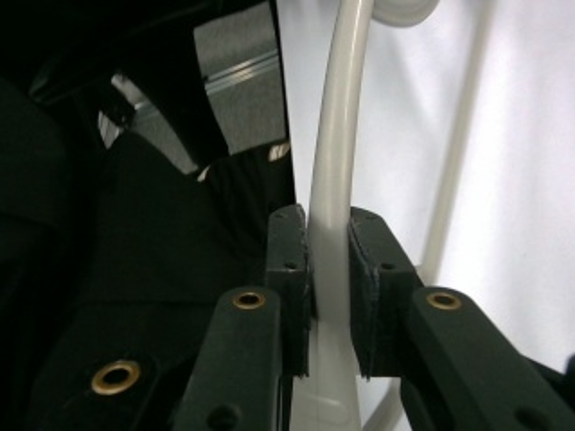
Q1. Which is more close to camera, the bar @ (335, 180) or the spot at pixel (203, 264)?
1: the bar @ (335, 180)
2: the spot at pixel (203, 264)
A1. 1

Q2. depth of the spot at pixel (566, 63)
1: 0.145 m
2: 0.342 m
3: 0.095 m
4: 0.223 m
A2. 4

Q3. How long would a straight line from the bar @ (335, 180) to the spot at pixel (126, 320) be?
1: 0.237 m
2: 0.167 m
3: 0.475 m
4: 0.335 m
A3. 1

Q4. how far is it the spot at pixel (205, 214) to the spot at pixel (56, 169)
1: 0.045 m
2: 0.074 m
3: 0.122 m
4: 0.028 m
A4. 3

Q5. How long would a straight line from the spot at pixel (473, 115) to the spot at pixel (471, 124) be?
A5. 0.007 m

